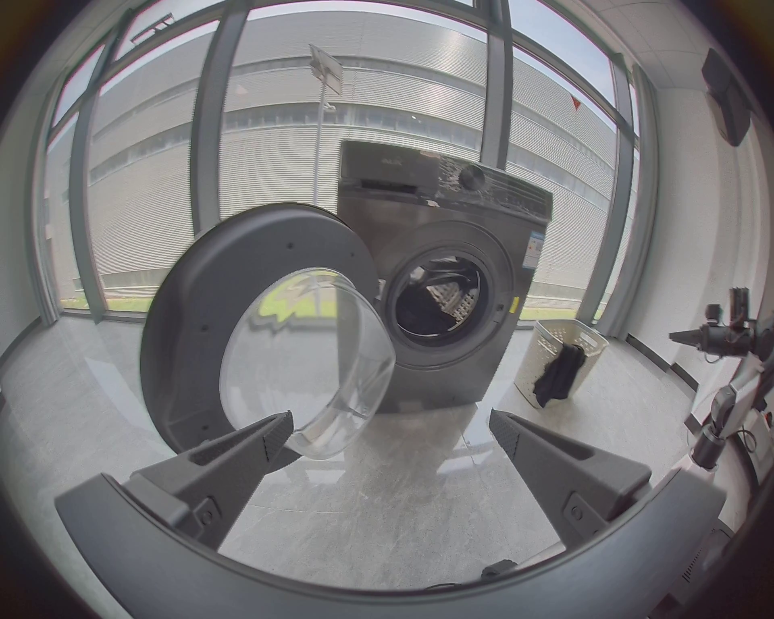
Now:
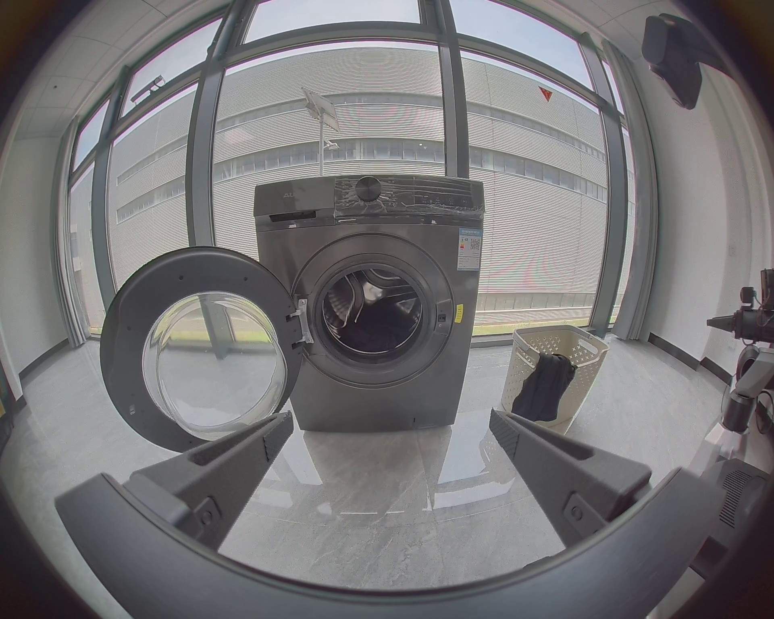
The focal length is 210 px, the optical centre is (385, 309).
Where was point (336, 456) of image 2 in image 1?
[383, 438]
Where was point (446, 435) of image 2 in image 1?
[474, 411]
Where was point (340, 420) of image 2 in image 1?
[386, 402]
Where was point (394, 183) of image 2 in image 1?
[492, 178]
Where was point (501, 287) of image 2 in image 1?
hidden
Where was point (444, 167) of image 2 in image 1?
[476, 154]
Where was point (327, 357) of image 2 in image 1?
[392, 340]
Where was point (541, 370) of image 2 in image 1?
[562, 358]
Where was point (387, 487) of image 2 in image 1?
[438, 462]
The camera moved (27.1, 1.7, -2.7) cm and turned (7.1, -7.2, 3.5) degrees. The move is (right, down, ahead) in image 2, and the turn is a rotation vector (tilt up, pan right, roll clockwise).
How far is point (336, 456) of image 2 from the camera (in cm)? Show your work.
Same point in image 1: (383, 438)
Lens distortion: too large to triangulate
Depth by eye ≈ 62.1 cm
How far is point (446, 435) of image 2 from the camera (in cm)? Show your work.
Same point in image 1: (474, 411)
Lens distortion: too large to triangulate
Depth by eye ≈ 70.0 cm
